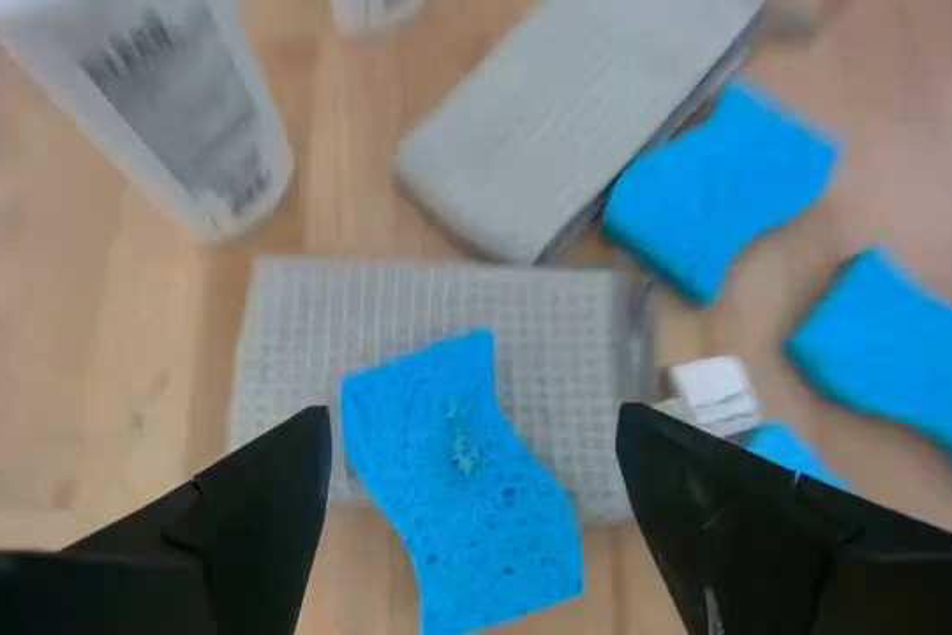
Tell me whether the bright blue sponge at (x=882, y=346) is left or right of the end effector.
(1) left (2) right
(2) right
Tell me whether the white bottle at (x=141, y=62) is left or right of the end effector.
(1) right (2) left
(2) left
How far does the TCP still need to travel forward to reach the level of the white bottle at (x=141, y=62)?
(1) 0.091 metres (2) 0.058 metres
(1) 0.091 metres
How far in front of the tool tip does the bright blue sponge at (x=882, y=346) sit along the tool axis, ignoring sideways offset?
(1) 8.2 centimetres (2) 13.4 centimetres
(2) 13.4 centimetres
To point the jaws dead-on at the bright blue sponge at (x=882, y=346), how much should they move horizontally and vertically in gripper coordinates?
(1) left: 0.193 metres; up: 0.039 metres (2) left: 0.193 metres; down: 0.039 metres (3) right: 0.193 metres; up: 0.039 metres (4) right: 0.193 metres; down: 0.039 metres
(4) right: 0.193 metres; down: 0.039 metres
